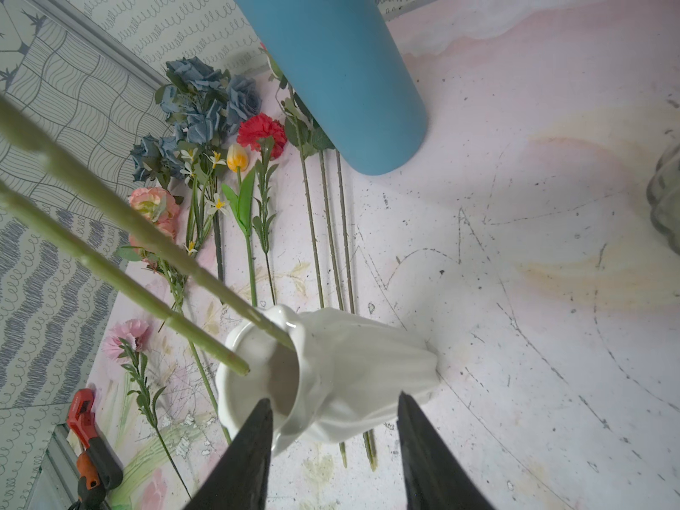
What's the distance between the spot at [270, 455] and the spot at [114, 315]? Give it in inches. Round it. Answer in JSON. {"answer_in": 26}
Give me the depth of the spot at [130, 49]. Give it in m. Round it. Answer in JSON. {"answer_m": 0.59}
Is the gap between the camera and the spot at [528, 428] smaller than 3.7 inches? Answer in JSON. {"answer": false}
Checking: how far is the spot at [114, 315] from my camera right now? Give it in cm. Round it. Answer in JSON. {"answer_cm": 57}
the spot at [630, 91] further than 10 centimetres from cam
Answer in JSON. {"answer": true}
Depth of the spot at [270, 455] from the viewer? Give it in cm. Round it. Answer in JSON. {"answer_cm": 9}
